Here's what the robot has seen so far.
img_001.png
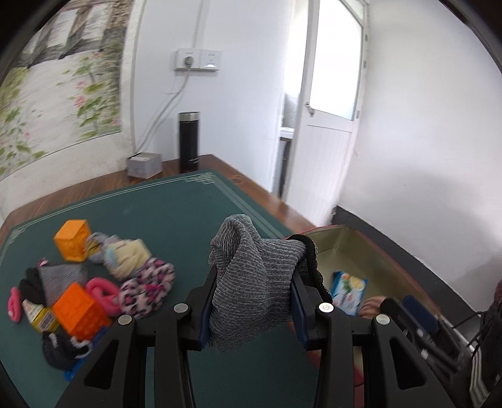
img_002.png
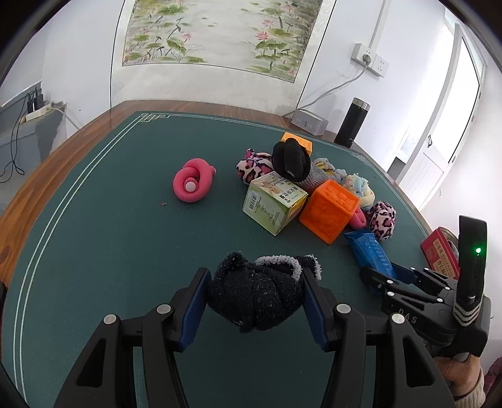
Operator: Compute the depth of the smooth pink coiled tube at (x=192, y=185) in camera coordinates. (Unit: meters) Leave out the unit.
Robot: 0.199
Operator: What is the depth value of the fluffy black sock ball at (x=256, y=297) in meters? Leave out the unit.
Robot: 0.090
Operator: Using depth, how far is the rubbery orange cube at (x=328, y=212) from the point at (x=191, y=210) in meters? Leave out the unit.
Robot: 0.155
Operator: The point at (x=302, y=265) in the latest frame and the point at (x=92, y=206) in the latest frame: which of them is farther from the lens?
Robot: point at (x=92, y=206) in the latest frame
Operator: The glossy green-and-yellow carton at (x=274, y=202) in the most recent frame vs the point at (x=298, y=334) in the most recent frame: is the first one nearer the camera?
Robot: nope
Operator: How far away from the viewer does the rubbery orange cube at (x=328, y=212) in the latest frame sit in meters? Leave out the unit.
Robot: 0.209
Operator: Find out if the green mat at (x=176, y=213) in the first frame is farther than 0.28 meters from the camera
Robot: yep
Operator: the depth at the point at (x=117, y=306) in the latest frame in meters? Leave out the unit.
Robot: 0.116
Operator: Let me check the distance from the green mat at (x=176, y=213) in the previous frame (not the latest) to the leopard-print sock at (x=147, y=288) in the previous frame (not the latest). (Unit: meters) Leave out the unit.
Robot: 0.217
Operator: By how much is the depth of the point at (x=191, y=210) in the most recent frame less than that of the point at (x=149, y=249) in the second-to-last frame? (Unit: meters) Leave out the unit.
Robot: 0.083
